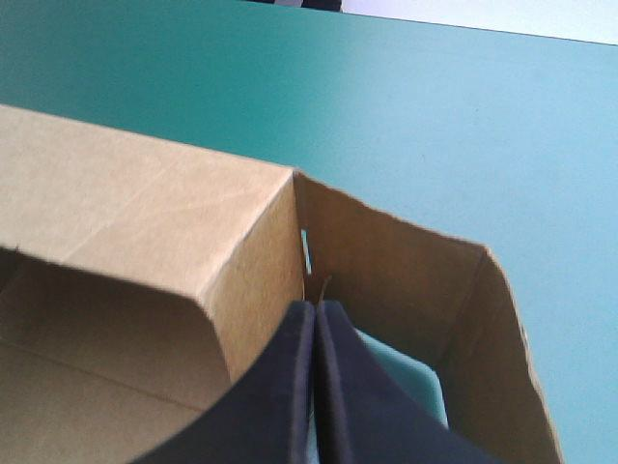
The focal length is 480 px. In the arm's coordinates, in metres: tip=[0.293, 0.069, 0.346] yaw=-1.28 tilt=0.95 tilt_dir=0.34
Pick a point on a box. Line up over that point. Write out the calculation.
Box: pixel (131, 335)
Going straight down, the gripper lands at: (328, 462)
Error right in the picture: about -0.164 m
Error up in the picture: about 0.091 m
Picture right, in the arm's axes = (cos(yaw), sin(yaw)) = (cos(-1.28), sin(-1.28)) = (0.287, -0.958)
Picture up, in the arm's axes = (-sin(yaw), cos(yaw)) = (0.958, 0.287)
Move = error right * picture right + error up * picture up = -0.164 * (0.287, -0.958) + 0.091 * (0.958, 0.287) = (0.040, 0.183) m
Target = tip + move = (0.293, 0.069) + (0.040, 0.183) = (0.333, 0.252) m
Distance to move = sqrt(0.040^2 + 0.183^2) = 0.187 m
Lined up already (within 0.02 m)? 0.187 >= 0.02, so no
